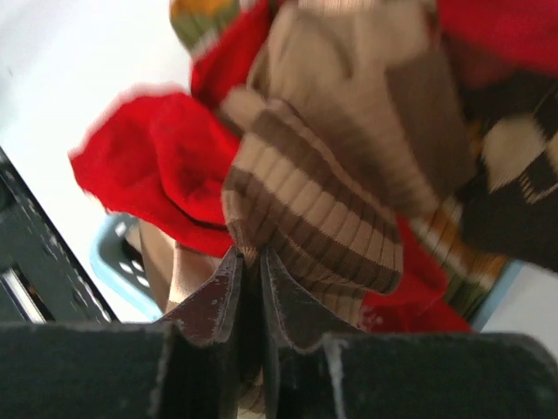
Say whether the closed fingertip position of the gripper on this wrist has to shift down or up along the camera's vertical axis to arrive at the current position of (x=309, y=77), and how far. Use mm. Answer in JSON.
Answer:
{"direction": "up", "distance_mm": 80}

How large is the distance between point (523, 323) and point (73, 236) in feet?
1.171

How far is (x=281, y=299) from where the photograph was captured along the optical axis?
9.1 cm

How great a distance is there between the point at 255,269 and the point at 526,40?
0.453 ft

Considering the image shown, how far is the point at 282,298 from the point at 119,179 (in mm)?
128

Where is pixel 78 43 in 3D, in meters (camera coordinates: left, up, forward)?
(0.187, 0.155, 0.336)

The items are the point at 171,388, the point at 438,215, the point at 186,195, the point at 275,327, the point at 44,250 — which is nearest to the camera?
the point at 171,388

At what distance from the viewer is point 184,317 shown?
3.08 inches

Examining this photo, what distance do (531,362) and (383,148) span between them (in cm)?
15.8

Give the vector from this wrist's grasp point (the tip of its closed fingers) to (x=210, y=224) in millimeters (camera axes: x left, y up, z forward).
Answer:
(20, 10, 21)

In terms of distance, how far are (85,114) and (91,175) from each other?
0.555ft

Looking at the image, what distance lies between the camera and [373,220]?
161mm

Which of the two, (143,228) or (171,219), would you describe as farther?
(143,228)

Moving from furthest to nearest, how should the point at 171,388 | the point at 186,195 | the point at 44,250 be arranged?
the point at 44,250
the point at 186,195
the point at 171,388

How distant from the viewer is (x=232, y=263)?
11.9cm

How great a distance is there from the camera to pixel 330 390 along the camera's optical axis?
3.1cm

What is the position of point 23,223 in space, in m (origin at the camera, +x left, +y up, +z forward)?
(0.228, -0.013, 0.320)

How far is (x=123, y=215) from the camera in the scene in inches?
9.11

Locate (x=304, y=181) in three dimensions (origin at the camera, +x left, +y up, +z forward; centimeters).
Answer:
(-1.0, 1.1, 14.4)

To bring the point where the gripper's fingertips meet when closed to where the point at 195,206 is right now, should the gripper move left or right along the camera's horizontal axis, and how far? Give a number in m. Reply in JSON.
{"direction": "left", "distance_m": 0.026}

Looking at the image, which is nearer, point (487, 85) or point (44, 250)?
point (487, 85)

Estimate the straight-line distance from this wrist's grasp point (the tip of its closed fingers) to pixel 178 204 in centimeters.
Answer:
4.4

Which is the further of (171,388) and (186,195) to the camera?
(186,195)

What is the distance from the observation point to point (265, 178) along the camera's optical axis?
0.143 m

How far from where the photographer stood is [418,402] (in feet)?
0.101

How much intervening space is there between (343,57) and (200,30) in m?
0.096

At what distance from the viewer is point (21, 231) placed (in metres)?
0.320
